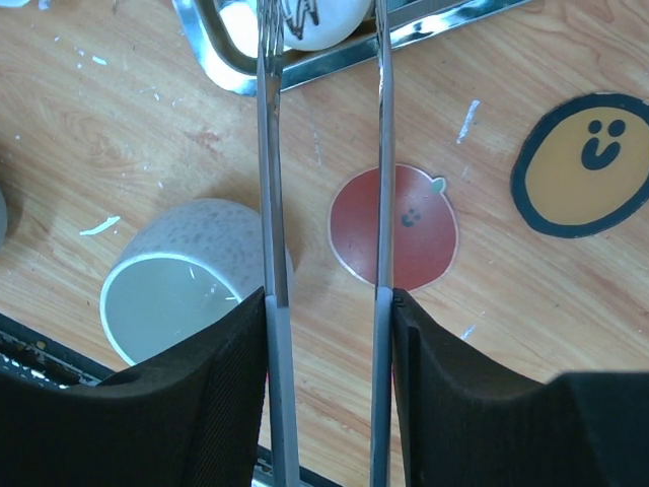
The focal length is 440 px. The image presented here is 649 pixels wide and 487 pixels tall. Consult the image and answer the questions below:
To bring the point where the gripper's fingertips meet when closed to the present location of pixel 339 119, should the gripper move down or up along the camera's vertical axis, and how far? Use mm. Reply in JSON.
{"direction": "up", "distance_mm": 92}

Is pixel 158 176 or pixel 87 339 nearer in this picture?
pixel 158 176

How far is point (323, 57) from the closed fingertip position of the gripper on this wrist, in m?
0.152

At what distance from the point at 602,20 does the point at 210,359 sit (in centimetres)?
25.9

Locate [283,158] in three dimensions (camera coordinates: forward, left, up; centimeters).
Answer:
(27.1, 2.5, 5.2)

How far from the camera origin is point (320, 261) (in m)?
0.293

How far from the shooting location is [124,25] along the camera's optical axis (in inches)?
10.06

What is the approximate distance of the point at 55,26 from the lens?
26.1cm

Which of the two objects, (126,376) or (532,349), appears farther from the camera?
(532,349)

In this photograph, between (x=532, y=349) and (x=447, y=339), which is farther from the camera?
(x=532, y=349)

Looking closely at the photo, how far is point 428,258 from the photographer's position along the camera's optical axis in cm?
28.2

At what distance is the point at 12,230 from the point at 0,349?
0.113 meters

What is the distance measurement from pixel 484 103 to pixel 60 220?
11.27 inches

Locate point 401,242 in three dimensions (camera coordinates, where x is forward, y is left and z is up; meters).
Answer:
(0.280, -0.050, 0.000)

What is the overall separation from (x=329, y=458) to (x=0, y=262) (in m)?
0.288

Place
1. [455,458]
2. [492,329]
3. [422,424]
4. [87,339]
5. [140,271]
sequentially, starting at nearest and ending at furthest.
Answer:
[455,458] → [422,424] → [140,271] → [492,329] → [87,339]

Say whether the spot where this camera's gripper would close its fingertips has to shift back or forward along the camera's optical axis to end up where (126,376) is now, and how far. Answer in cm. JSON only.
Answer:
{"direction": "back", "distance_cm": 7.1}

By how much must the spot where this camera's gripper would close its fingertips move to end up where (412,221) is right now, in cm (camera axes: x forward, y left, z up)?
(12.5, -5.3, 3.3)

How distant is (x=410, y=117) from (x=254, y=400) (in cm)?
19.0

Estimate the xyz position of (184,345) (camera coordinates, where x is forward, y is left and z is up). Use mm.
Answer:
(96, 30, -22)

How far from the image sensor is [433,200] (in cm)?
26.8

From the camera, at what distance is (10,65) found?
0.273 metres

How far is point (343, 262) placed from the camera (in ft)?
0.954

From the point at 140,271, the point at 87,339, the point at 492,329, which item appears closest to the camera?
the point at 140,271

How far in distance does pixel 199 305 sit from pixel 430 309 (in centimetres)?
15.5

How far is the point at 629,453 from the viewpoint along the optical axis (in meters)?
0.030

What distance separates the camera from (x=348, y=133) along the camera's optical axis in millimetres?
260
